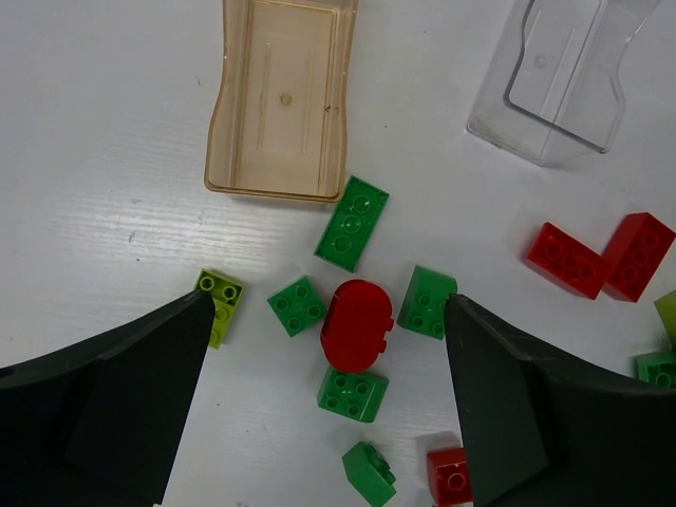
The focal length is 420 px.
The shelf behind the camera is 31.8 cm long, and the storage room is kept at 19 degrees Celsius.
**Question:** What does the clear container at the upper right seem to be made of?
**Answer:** Clear plastic

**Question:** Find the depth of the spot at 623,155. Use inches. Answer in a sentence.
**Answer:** The spot at 623,155 is at a depth of 13.3 in.

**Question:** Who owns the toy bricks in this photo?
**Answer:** The photo doesn't show who owns the bricks.

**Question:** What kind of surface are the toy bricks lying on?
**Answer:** A flat, whitish surface

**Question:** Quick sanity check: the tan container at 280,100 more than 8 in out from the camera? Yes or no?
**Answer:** Yes

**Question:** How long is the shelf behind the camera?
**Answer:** 31.8 cm

